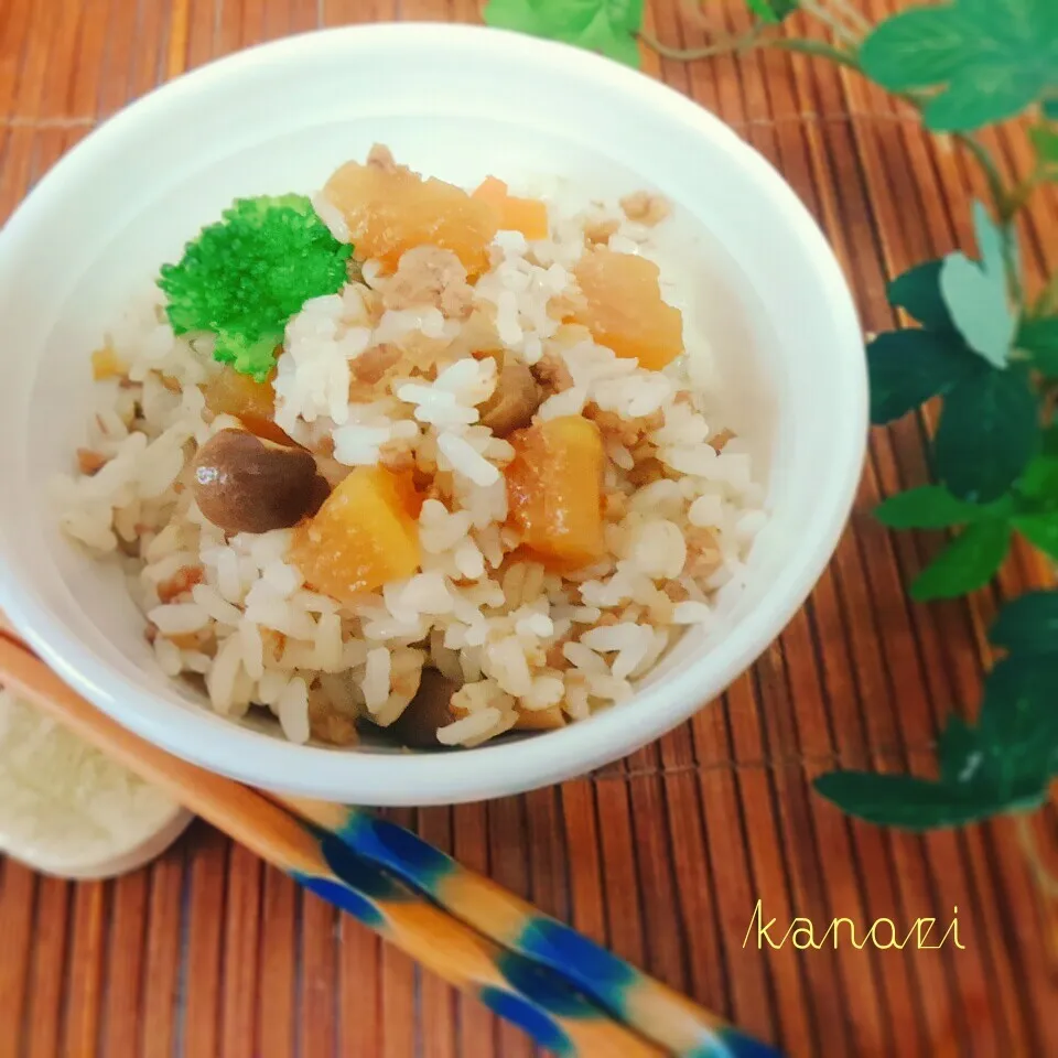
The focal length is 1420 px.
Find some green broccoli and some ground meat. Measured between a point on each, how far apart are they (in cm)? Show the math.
Green broccoli: at (252, 277), depth: about 20.3 cm
Ground meat: at (430, 282), depth: about 20.0 cm
Offset across the image: about 2.6 cm
Depth offset = 20.3 - 20.0 = 0.3 cm
Total distance = sqrt(offset across the image^2 + depth offset^2) = sqrt(2.6^2 + 0.3^2) = 2.6 cm
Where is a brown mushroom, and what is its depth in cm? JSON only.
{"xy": [255, 483], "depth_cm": 18.6}
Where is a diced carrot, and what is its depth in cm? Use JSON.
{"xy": [558, 489], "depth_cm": 19.2}
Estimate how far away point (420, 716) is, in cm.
19.3
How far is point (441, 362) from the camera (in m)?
0.199
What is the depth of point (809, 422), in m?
0.194
